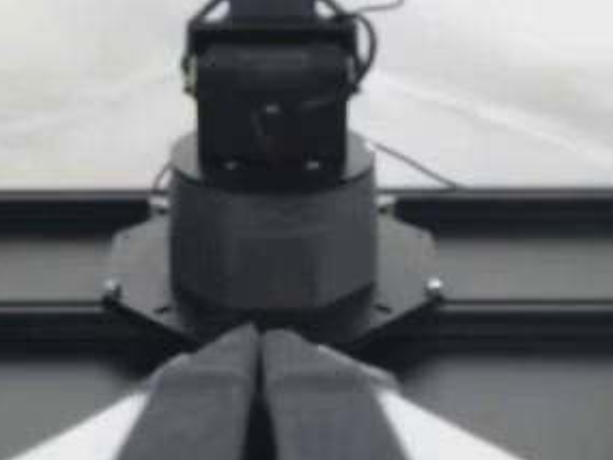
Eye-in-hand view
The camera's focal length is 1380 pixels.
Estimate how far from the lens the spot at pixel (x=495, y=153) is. Close to 0.982 m.
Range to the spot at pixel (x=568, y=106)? 0.960 m, roughly.
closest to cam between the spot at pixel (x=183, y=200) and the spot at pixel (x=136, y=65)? The spot at pixel (x=183, y=200) is closer to the camera.
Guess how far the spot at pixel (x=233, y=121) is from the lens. I'd estimate 0.712 m.
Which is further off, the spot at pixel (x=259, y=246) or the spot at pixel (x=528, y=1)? Farther: the spot at pixel (x=528, y=1)
